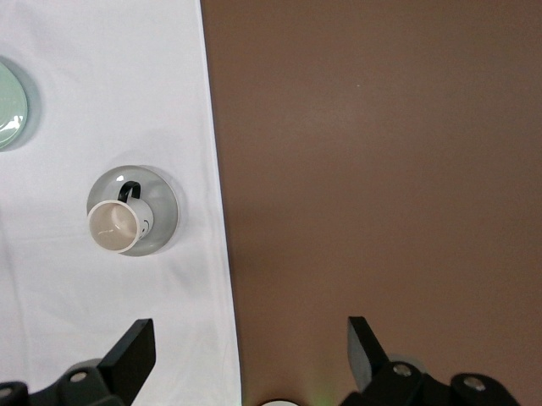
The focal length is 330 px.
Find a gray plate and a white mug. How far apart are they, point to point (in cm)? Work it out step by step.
Gray plate: at (157, 192), depth ≈ 65.1 cm
White mug: at (121, 222), depth ≈ 64.6 cm
Offset in the image plane ≈ 9.1 cm
Depth offset = 65.1 - 64.6 = 0.5 cm
Total distance = √(offset in the image plane² + depth offset²) = √(9.1² + 0.5²) = 9.1 cm
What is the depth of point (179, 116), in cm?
63.7
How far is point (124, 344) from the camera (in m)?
0.123
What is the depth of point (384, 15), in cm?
60.4
